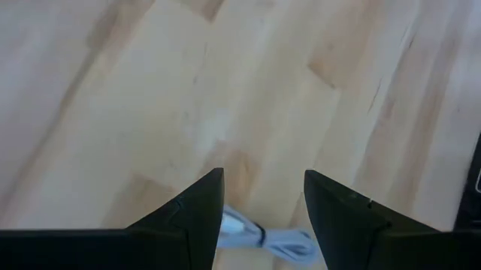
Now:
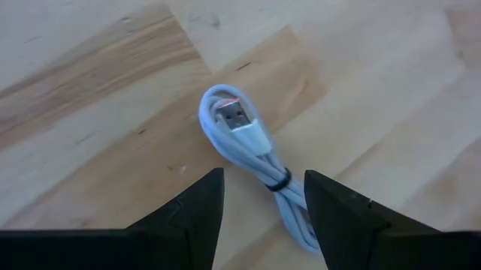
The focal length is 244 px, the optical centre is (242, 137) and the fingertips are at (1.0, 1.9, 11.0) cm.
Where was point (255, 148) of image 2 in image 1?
[235, 229]
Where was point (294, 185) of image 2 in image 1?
[271, 235]
